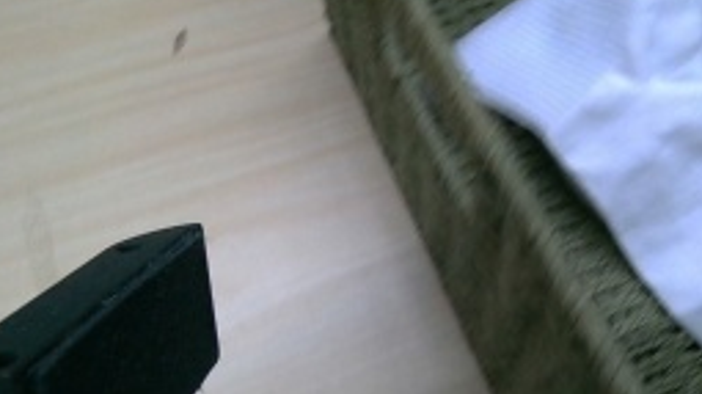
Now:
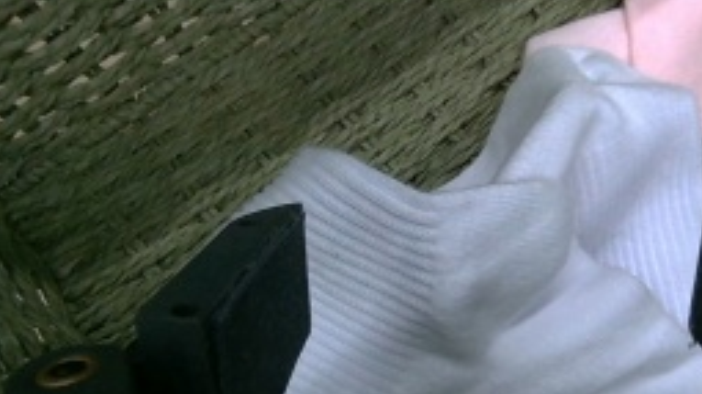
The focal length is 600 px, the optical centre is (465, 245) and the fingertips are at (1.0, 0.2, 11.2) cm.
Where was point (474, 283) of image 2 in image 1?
[651, 28]
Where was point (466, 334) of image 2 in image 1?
[641, 63]
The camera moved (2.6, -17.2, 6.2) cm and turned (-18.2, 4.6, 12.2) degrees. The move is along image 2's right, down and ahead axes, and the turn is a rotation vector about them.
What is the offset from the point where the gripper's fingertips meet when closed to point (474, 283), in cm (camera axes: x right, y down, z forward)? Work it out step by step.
Same point in image 1: (651, 28)
Lens distortion: small
Without the rotation = (651, 28) rotated by (18.2, -4.6, -12.2) degrees = (550, -255)
Shift in y = -255 - 283 = -538 px
Pixels from centre = -255 - 245 = -500 px
Depth = (focal length × move down - pixels from centre × move ahead) / shift = (600 × (-17.2) - (-500) × 6.2) / (-538) = (-10320 - (-3100)) / (-538) = -7220 / (-538) = 13.4 cm
Right of the camera = (x - centre x) × depth / focal length = (474 - 465) × 13.4 / 600 = 0.2 cm
Down from the camera = (y - centre y) × depth / focal length = (283 - 245) × 13.4 / 600 = 0.8 cm
From the fingertips = (right, down, depth) - fingertips = (0.2, 0.8, 13.4) - (1.0, 0.2, 11.2) = (-0.8, 0.6, 2.2) cm
Is that point where the fingertips would close? no
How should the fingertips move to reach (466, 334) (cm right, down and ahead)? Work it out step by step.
Same point in image 1: (641, 63)
Lens distortion: small
Without the rotation = (641, 63) rotated by (18.2, -4.6, -12.2) degrees = (545, -205)
Shift in y = -205 - 334 = -539 px
Pixels from centre = -205 - 245 = -450 px
Depth = (focal length × move down - pixels from centre × move ahead) / shift = (600 × (-17.2) - (-450) × 6.2) / (-539) = (-10320 - (-2790)) / (-539) = -7530 / (-539) = 14.0 cm
Right of the camera = (x - centre x) × depth / focal length = (466 - 465) × 14.0 / 600 = 0.0 cm
Down from the camera = (y - centre y) × depth / focal length = (334 - 245) × 14.0 / 600 = 2.1 cm
From the fingertips = (right, down, depth) - fingertips = (0.0, 2.1, 14.0) - (1.0, 0.2, 11.2) = (-1.0, 1.9, 2.8) cm
Is that point where the fingertips would close? no
